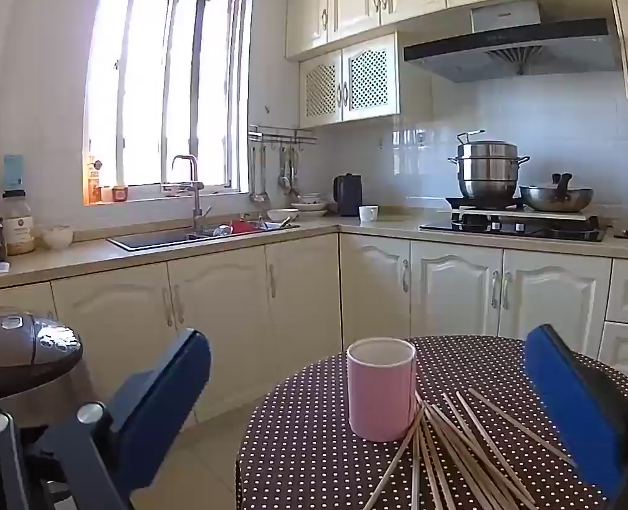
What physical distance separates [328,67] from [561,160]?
142.8 centimetres

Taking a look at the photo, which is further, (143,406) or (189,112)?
(189,112)

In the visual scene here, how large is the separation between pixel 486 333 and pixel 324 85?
1.668 meters

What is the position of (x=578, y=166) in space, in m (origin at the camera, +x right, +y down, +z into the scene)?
(1.237, -0.402, 1.463)

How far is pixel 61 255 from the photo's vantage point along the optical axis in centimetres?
118.4

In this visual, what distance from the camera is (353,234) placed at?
5.913 feet

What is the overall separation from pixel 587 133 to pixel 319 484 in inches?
71.90

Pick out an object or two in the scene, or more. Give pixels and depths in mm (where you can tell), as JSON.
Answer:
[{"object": "sink", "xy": [157, 238]}, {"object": "pink cup", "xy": [382, 394], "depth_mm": 426}]

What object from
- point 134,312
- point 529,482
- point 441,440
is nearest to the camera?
point 529,482

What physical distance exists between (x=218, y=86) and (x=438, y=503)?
2264 millimetres

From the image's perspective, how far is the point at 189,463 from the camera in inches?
47.80

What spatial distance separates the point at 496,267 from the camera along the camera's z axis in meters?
1.313

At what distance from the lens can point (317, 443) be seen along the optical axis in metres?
0.426

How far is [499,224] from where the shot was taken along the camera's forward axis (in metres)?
1.388

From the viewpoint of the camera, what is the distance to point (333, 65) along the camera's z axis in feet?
6.831

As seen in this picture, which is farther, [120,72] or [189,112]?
[189,112]

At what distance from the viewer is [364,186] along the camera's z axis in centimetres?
244.1

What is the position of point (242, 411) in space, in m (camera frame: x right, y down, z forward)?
(-0.327, 0.680, 1.561)
